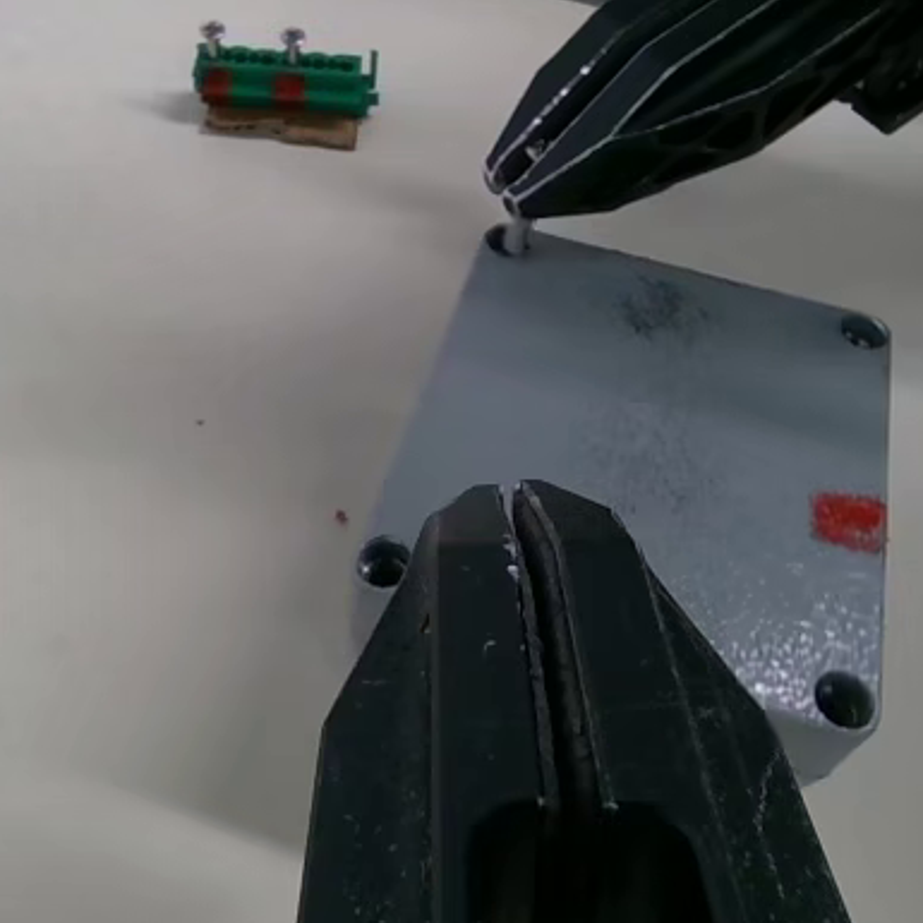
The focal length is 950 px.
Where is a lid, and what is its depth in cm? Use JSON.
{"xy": [684, 466], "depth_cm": 13.8}
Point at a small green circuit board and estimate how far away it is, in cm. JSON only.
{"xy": [281, 85], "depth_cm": 25.2}
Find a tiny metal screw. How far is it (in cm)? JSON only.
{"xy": [511, 233], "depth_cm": 16.2}
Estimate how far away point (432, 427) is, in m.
0.143
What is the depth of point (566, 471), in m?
0.135
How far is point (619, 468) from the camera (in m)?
0.136
